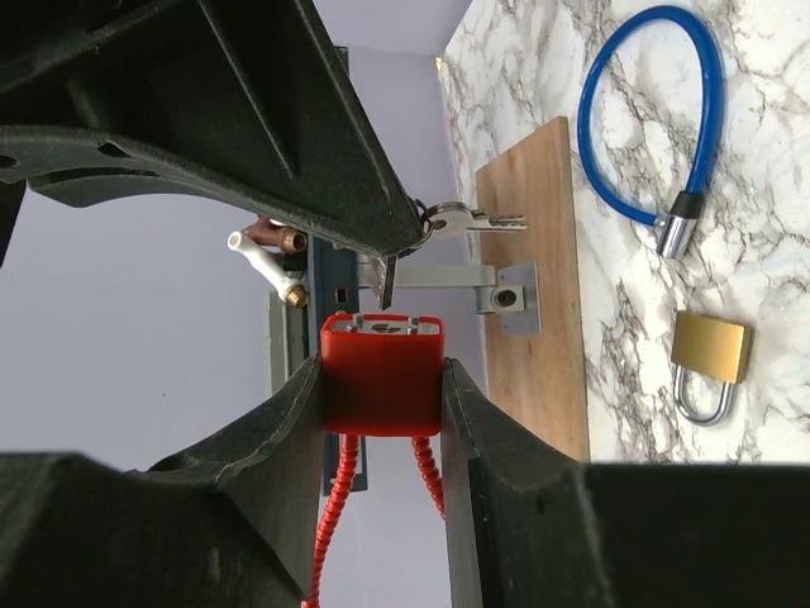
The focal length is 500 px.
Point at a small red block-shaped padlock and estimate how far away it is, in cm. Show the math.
Position in the image: (384, 360)
Edge pixels: (382, 314), (382, 436)
Size in pixels = 436 - 314 = 122 px
True size ≈ 3.3 cm
Depth = focal length · true size / size in pixels = 500 · 3.3 / 122 = 13.5 cm
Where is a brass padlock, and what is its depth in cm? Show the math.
Position in the image: (710, 347)
Edge pixels: (676, 365), (743, 377)
Size in pixels = √((743 - 676)² + (377 - 365)²) = 68 px
True size ≈ 5.7 cm
Depth = focal length · true size / size in pixels = 500 · 5.7 / 68 = 41.9 cm
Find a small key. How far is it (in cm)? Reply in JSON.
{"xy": [451, 218], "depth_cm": 13.9}
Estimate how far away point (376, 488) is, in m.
0.74
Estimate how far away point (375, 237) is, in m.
0.13
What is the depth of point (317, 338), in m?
0.47
